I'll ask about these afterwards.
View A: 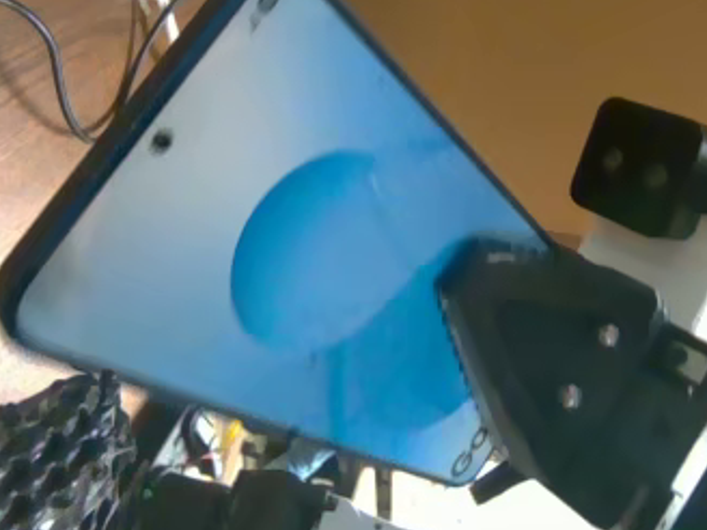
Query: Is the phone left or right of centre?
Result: left
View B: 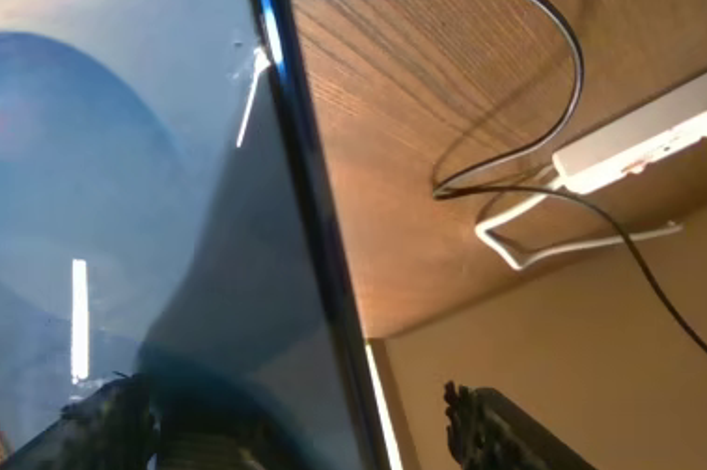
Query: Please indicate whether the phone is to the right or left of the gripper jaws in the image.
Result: left
